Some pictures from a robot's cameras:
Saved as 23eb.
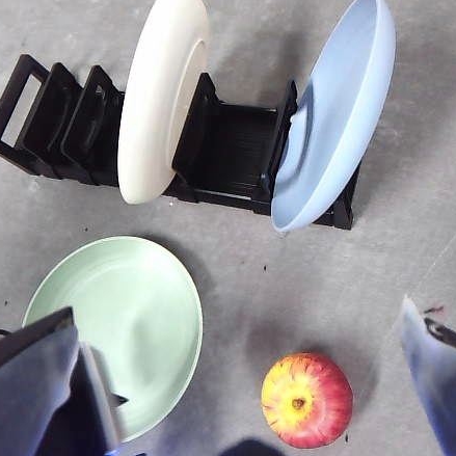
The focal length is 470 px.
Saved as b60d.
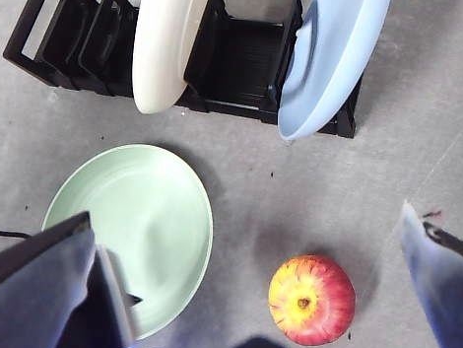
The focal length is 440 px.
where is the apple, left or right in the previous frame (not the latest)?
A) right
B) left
A) right
